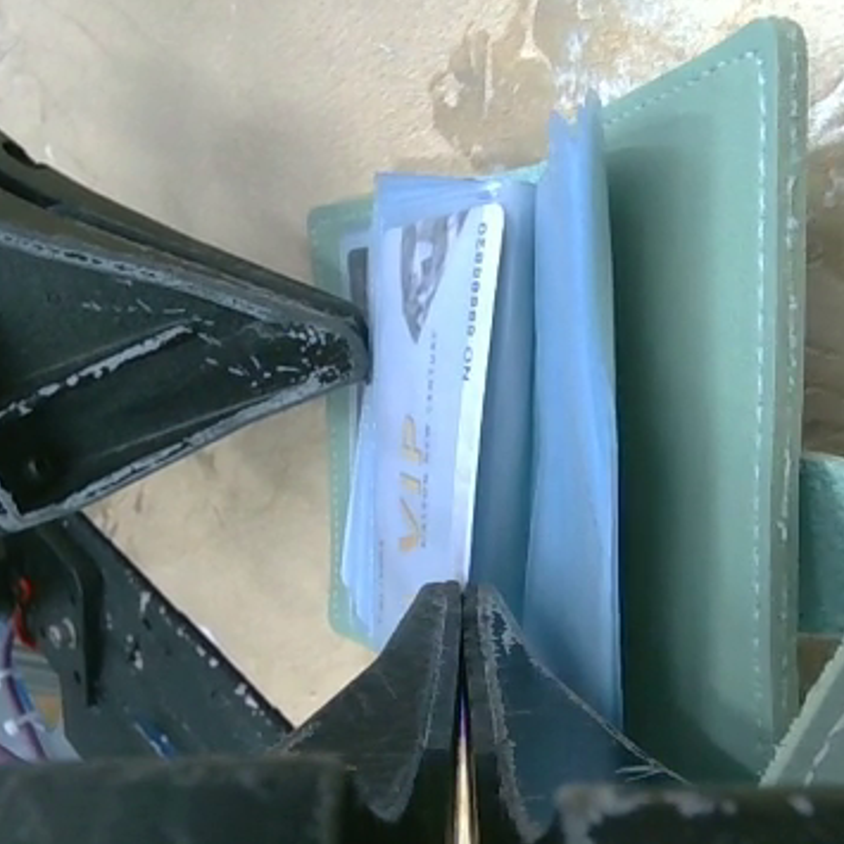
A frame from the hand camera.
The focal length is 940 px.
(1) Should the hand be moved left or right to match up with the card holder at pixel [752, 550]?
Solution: right
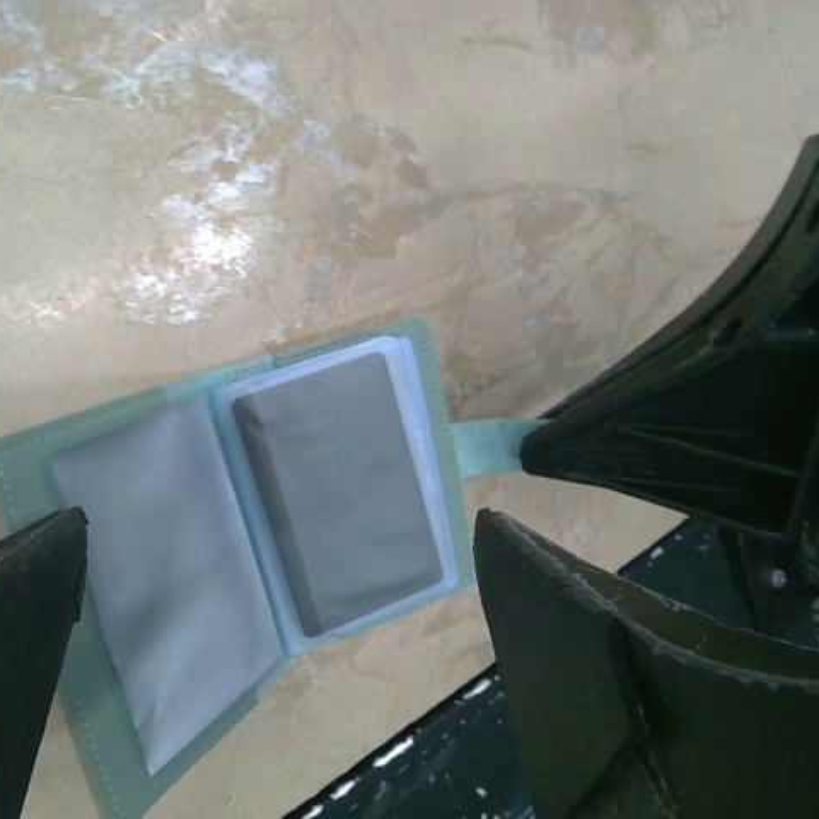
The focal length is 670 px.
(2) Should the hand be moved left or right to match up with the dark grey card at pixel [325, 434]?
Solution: right
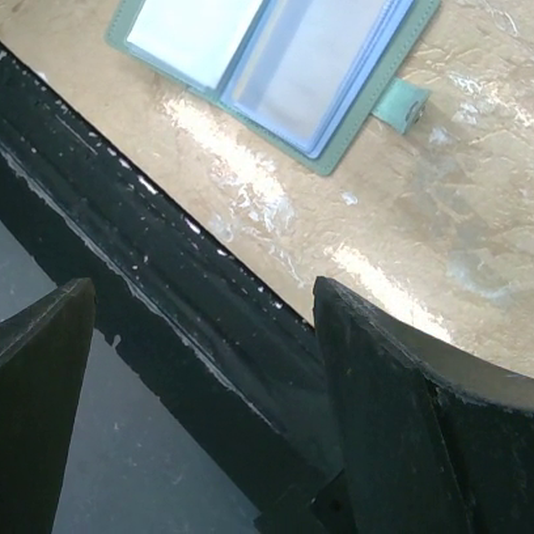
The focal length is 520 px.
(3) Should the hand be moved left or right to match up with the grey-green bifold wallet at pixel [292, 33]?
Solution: right
